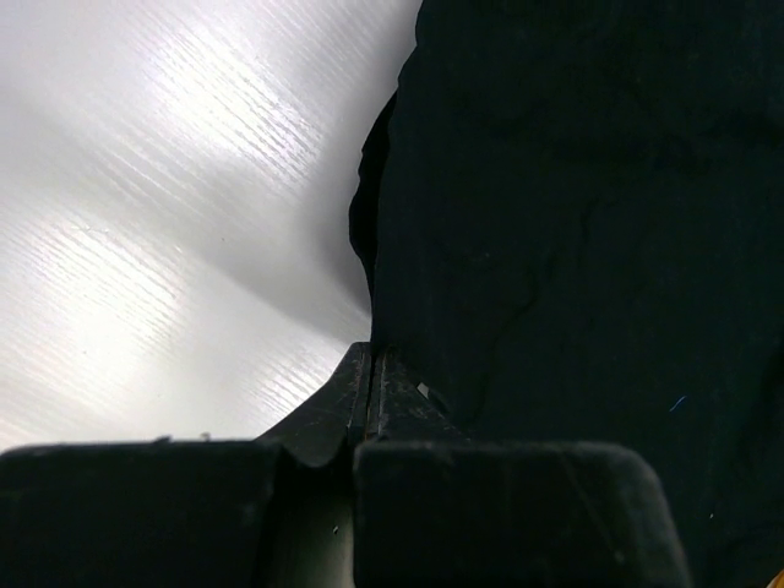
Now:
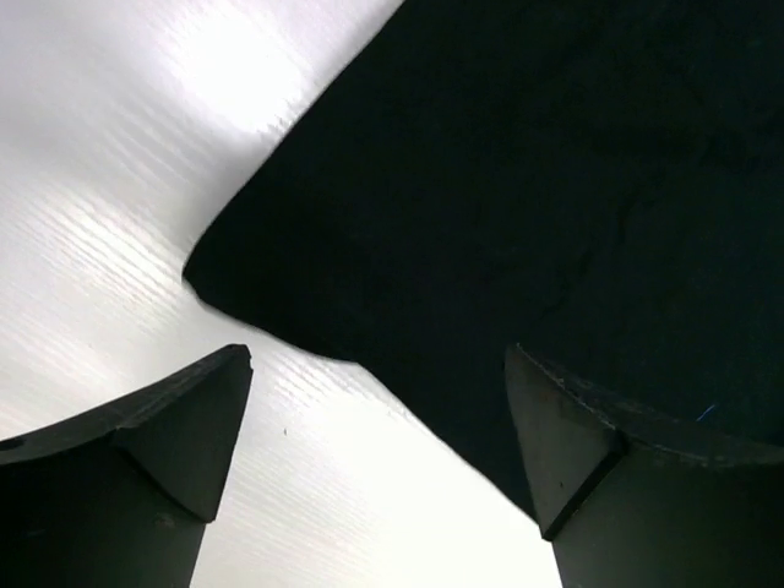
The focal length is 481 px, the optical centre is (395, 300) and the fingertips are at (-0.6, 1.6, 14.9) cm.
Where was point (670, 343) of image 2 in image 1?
[638, 338]
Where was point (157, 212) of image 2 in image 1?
[146, 227]
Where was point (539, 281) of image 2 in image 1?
[510, 282]
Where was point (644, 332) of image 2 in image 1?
[613, 328]
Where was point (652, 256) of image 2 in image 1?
[615, 255]
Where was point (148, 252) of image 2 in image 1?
[139, 262]
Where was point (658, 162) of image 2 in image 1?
[615, 167]
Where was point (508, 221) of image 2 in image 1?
[479, 227]
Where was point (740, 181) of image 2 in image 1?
[693, 183]
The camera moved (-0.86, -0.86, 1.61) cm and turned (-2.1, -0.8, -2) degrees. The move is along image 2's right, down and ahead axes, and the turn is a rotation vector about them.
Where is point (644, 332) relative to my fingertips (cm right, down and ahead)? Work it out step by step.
Same point in image 1: (613, 328)
Lens distortion: small, but the point shifts too little to triangulate reliably
Depth ≈ 29.8 cm
Right of the camera ≈ 15.6 cm
Down from the camera ≈ 2.0 cm
From the fingertips = (right, down, depth) - fingertips = (15.6, 2.0, 29.8) - (-0.6, 1.6, 14.9) = (16.2, 0.4, 14.9) cm
If I closed now, would that point be between the fingertips? no
